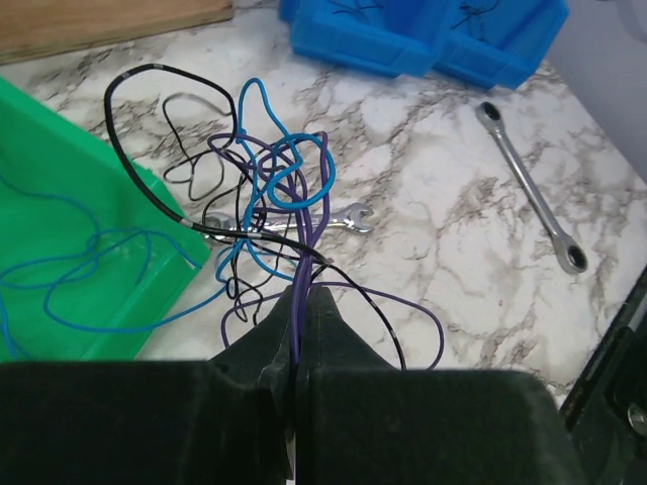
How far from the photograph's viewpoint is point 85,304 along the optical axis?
9.43 inches

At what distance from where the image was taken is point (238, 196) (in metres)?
0.310

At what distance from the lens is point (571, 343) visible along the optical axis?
404 mm

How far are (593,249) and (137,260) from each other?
0.505 meters

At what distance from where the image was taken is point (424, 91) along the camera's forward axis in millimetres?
462

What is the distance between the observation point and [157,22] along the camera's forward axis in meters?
0.331

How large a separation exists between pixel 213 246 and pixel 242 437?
254 millimetres

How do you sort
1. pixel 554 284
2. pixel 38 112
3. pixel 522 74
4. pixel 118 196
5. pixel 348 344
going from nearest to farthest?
pixel 348 344
pixel 38 112
pixel 118 196
pixel 554 284
pixel 522 74

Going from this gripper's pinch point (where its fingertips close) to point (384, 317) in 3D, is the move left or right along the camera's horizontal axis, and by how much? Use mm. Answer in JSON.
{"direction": "right", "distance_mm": 54}

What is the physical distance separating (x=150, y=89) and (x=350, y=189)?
186 mm

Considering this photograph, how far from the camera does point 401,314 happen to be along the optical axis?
0.333 meters

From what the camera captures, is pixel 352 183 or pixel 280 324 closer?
pixel 280 324

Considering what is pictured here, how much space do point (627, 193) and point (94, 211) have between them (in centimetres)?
66.8

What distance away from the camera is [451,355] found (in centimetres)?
33.8

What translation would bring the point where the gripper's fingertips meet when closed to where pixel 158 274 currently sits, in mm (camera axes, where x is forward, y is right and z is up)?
(73, -88, 4)

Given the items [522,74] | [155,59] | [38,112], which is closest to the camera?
[38,112]

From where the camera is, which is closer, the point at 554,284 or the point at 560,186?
the point at 554,284

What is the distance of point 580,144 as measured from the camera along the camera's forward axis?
566 mm

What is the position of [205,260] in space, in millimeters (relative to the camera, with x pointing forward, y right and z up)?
(250, -76, -8)

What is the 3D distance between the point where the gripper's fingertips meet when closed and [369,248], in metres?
0.202

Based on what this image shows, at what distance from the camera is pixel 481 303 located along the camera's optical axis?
374 mm

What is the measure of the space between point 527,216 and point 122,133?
417 millimetres

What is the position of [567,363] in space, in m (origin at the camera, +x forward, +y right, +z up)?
(0.391, 0.241, -0.116)

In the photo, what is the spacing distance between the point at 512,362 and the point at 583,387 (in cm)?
9.4

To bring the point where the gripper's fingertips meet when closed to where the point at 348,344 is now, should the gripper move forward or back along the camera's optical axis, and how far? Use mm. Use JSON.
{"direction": "back", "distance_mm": 60}

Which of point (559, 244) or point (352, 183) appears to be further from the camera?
point (559, 244)

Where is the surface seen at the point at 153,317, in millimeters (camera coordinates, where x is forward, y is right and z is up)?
(223, -98, -40)
